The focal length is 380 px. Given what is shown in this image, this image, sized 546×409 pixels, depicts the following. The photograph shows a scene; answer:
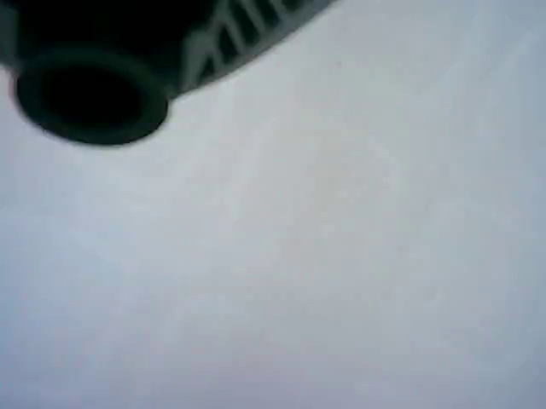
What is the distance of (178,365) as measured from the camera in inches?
10.97

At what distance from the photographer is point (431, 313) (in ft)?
0.942

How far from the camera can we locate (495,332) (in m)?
0.288

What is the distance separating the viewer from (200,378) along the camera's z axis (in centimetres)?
27.9

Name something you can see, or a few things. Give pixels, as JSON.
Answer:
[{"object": "white sheet", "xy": [341, 256]}, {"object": "black sleeve", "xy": [89, 100]}]

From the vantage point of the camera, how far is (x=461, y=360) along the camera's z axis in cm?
28.6

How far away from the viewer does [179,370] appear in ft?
0.913

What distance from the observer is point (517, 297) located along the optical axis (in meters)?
0.290
